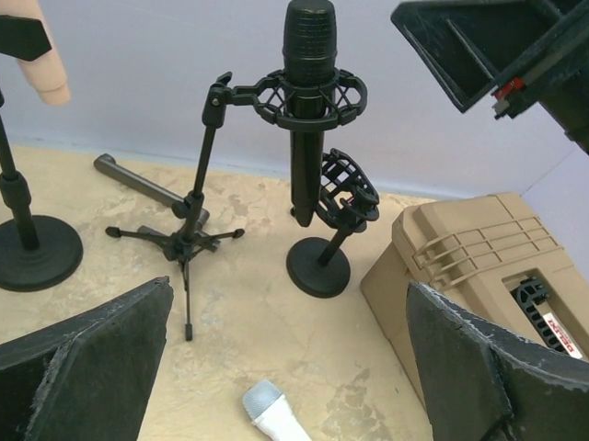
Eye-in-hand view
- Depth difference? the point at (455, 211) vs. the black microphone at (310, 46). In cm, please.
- Roughly 19.8 cm.
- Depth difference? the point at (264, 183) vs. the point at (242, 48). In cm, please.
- Roughly 16.2 cm.
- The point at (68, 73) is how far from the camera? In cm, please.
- Around 57.5 cm.
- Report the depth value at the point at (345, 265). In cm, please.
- About 66.2 cm from the camera.
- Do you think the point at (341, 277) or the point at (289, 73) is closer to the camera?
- It looks like the point at (289, 73) is nearer.
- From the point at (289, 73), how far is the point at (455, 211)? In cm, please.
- Approximately 29.9 cm.
